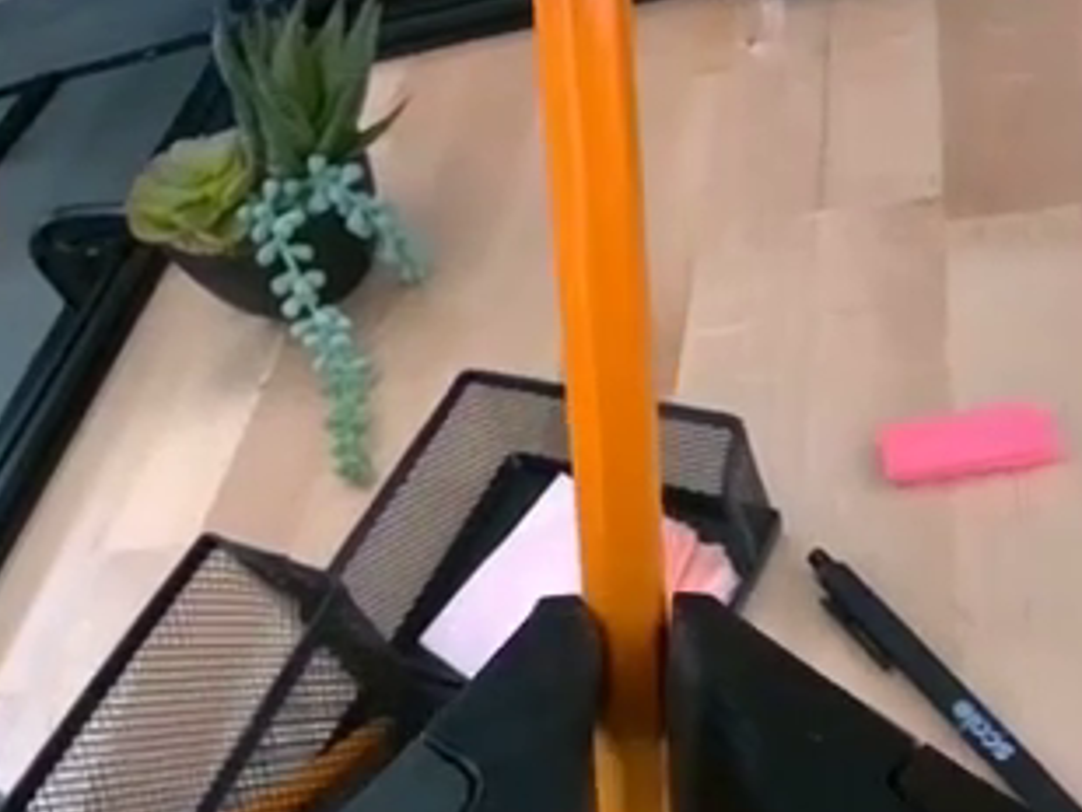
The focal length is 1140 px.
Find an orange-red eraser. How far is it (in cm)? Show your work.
Position in the image: (992, 439)
Edge pixels: (880, 456), (1056, 431)
Size in pixels = sqrt((1056 - 880)**2 + (456 - 431)**2) = 178 px
Real size ~ 5.1 cm
Depth = focal length * real size / size in pixels = 1140 * 5.1 / 178 = 32.7 cm
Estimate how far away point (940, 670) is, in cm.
30.1
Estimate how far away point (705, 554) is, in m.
0.34
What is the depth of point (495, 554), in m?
0.38
